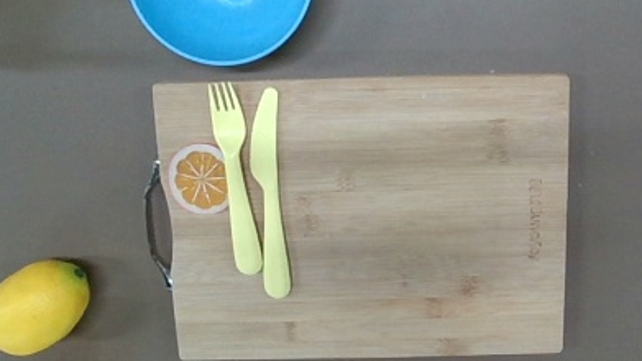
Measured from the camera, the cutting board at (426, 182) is 51.6 centimetres away.
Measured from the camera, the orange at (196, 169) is 51.0 centimetres away.
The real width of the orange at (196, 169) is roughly 4.7 centimetres.
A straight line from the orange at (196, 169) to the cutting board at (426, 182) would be 18.5 centimetres long.
